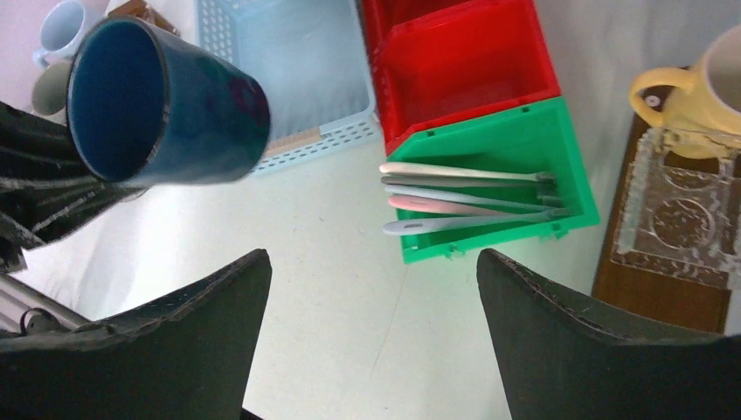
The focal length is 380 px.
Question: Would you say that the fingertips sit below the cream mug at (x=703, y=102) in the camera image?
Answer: yes

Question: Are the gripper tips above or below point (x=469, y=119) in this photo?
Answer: below

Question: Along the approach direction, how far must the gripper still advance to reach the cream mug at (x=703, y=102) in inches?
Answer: 5.9

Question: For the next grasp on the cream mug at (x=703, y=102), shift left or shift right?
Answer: right

